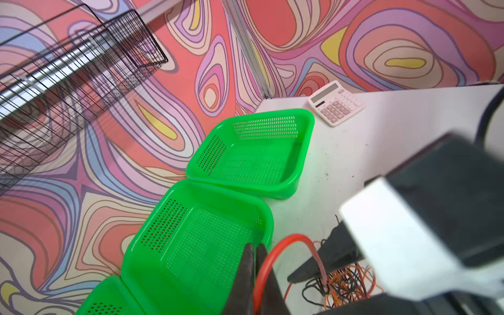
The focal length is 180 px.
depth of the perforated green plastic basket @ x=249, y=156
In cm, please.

61.8 centimeters

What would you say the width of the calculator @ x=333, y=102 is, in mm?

122 millimeters

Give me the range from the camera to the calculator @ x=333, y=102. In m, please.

0.579 meters

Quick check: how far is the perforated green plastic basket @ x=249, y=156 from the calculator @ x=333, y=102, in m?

0.326 meters

